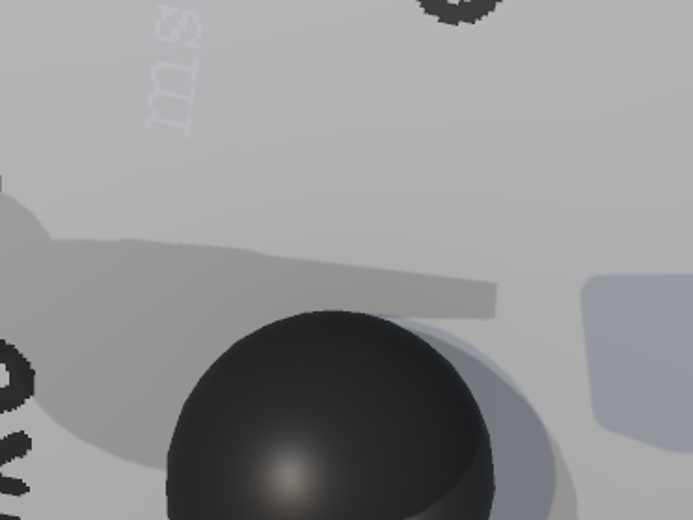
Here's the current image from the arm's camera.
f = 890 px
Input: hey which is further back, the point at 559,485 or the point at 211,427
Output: The point at 559,485.
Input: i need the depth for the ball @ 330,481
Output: 4.3 inches.
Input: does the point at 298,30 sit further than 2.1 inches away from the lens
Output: Yes.
